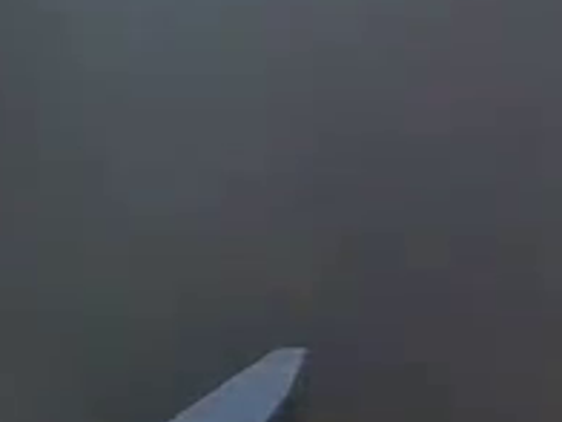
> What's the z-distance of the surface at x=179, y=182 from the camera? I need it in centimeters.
26.8 cm
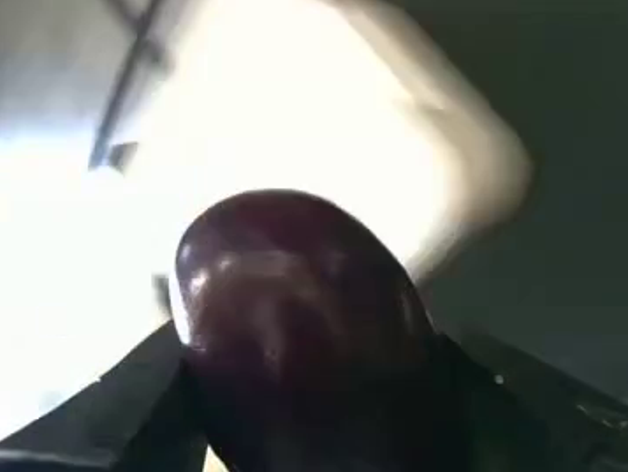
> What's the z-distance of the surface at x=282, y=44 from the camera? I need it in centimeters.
22.9 cm
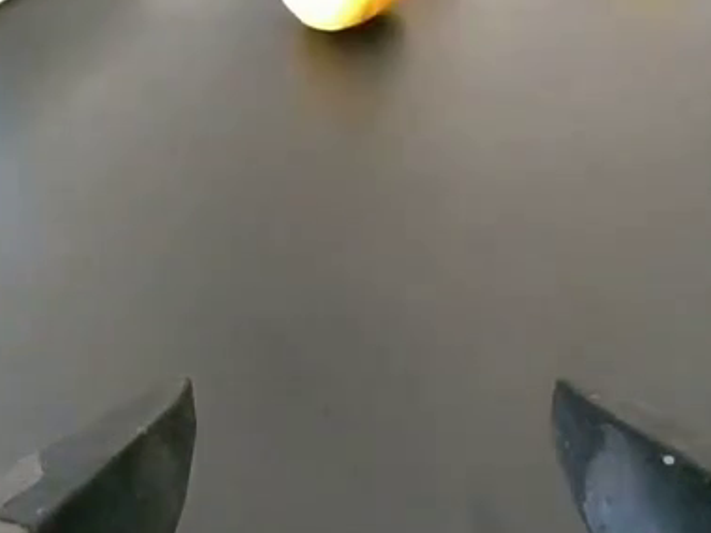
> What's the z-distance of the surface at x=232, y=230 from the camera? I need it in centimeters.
20.6 cm
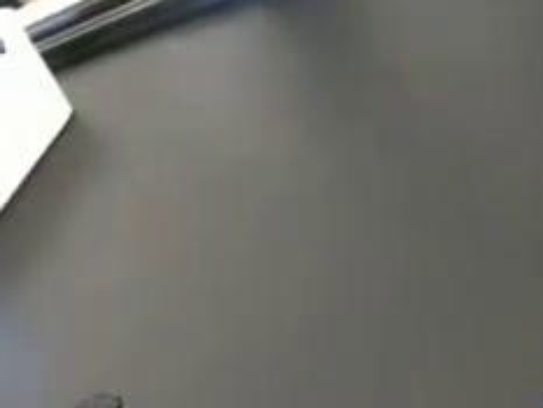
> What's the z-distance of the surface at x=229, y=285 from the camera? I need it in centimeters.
34.8 cm
